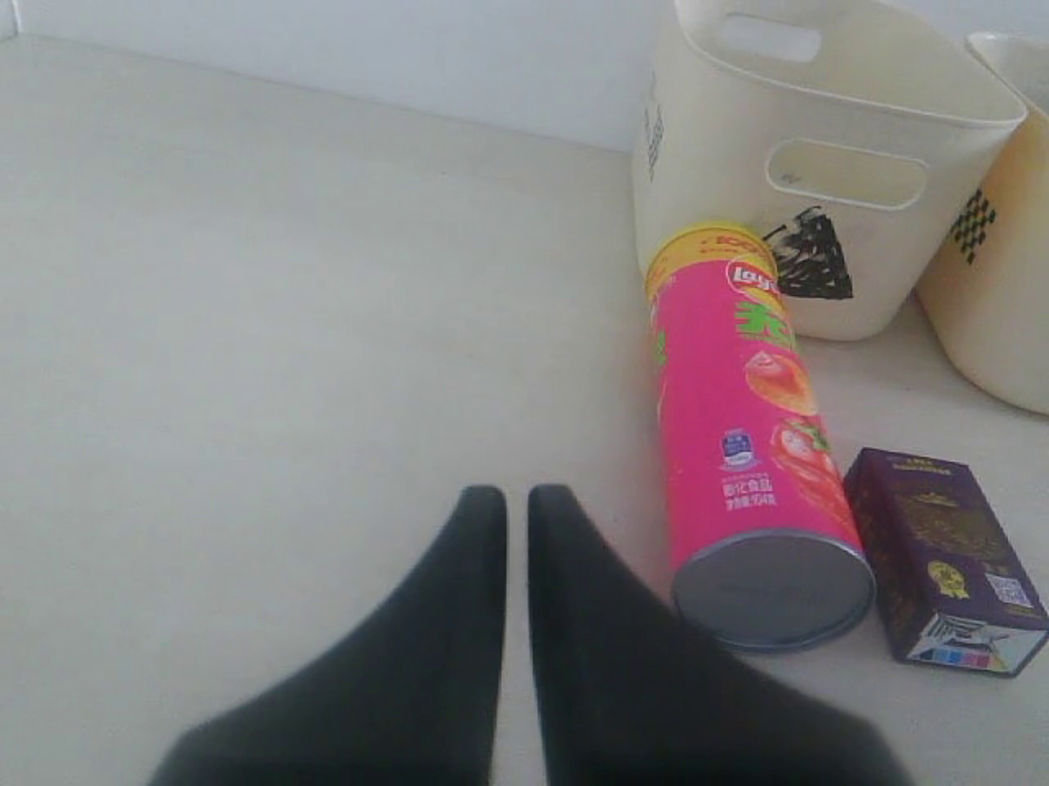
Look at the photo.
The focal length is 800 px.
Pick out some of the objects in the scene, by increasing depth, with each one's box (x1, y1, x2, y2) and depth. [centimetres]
pink chip can: [646, 223, 875, 650], 27.3 cm
dark purple box: [846, 449, 1049, 676], 28.8 cm
white plastic basket: [633, 0, 1026, 339], 38.4 cm
white plastic basket: [918, 33, 1049, 414], 46.4 cm

